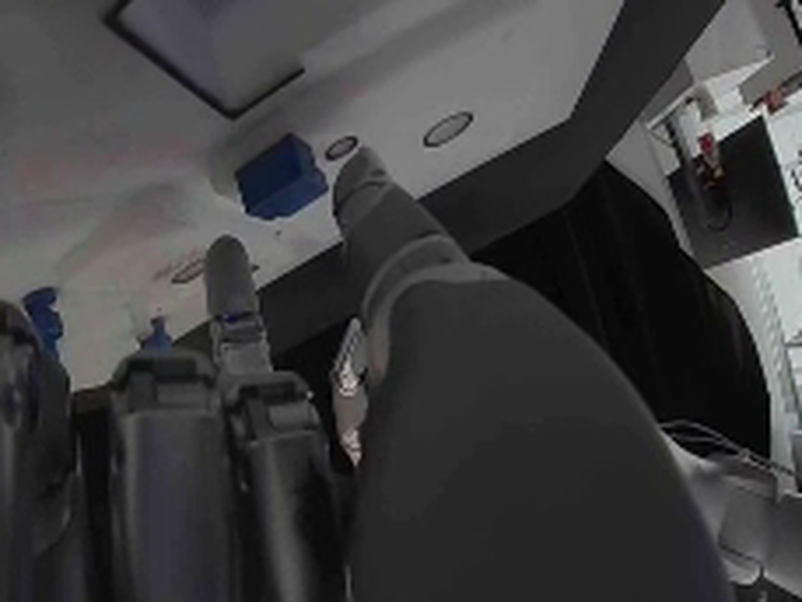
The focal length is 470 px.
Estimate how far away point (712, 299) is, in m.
1.244
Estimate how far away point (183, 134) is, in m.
0.124
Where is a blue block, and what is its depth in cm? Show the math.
Pixel: (281, 180)
Opposite edges: (243, 206), (313, 159)
Size in pixels = √((313 - 243)² + (206 - 159)²) = 84 px
Real size ≈ 2.5 cm
Depth = focal length · real size / size in pixels = 470 · 2.5 / 84 = 14.0 cm
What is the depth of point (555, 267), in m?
1.280
